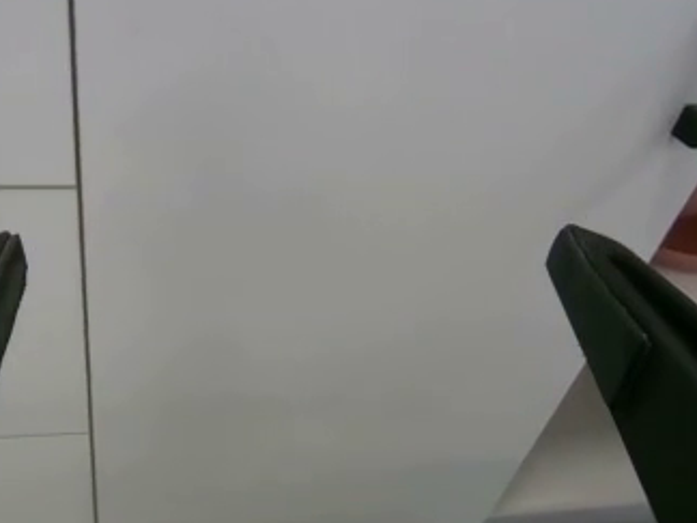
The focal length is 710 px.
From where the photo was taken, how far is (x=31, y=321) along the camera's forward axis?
0.412 metres

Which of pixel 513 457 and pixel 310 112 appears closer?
pixel 310 112

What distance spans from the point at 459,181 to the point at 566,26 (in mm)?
99

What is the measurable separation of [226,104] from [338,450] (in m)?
0.328

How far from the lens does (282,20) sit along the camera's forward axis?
0.343m

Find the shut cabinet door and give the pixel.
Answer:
(373, 222)

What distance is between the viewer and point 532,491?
2.542ft

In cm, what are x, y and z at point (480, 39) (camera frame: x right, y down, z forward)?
(6.6, -11.3, 38.2)

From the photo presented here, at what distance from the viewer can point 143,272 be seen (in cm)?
41.2

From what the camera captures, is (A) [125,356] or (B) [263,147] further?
(A) [125,356]

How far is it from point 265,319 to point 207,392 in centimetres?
7.9

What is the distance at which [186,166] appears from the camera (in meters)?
0.376

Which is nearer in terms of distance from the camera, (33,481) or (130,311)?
(130,311)

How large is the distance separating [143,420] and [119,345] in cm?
8.1

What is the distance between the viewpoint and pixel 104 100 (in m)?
0.340

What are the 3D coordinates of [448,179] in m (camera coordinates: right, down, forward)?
(0.057, -0.047, 0.433)

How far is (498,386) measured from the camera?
0.580 meters

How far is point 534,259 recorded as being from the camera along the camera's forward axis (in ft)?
1.634
